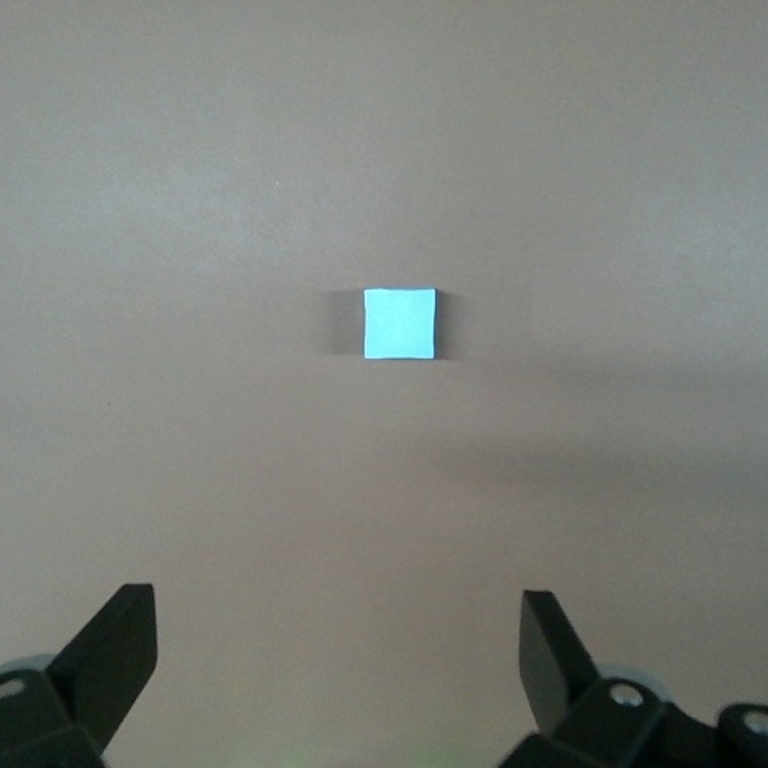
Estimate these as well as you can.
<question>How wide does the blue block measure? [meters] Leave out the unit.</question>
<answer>0.059</answer>
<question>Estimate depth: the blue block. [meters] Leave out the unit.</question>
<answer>0.532</answer>
